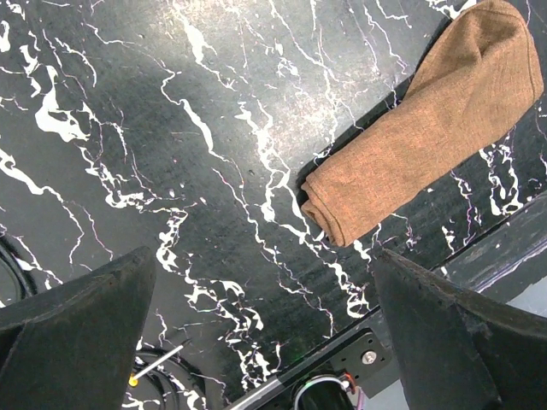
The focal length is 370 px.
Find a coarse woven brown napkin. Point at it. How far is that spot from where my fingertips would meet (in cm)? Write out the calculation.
Where the fingertips would meet: pixel (263, 252), depth ≈ 14.9 cm
Coarse woven brown napkin: pixel (476, 87), depth ≈ 32.8 cm
Forward = object depth - fingertip depth = 32.8 - 14.9 = 17.9 cm
Right of the fingertips ≈ 18.8 cm
Down from the fingertips ≈ -12.6 cm
Straight-line distance = sqrt(forward^2 + right^2 + down^2) = sqrt(17.9^2 + 18.8^2 + (-12.6)^2) = 28.9 cm
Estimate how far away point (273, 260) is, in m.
0.382
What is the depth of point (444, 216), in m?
0.414
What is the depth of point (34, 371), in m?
0.073
